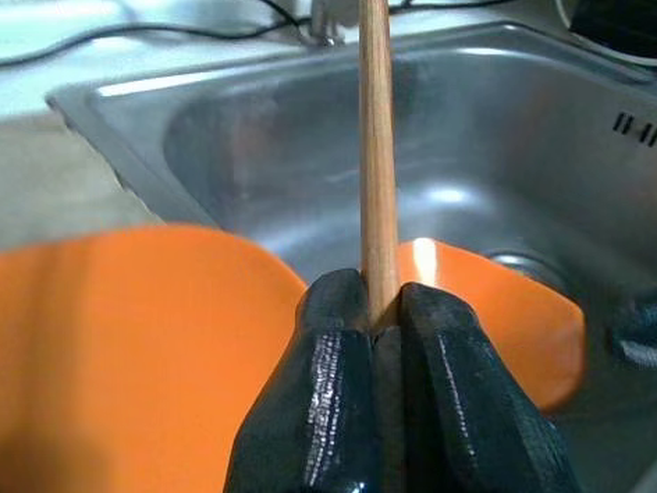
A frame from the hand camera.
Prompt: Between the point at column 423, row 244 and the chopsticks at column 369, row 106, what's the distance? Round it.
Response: 41 cm.

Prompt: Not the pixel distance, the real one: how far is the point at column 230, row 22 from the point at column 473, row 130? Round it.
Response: 30 cm.

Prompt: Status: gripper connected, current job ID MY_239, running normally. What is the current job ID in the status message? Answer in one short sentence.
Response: The current job ID is MY_239.

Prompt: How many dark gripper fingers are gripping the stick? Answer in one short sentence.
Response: Two dark gripper fingers are gripping the stick.

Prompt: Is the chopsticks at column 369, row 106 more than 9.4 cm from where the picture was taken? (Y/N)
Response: Y.

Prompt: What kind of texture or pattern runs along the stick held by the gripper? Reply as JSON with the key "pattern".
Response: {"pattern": "wood grain"}

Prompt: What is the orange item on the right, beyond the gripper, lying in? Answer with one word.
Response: Sink

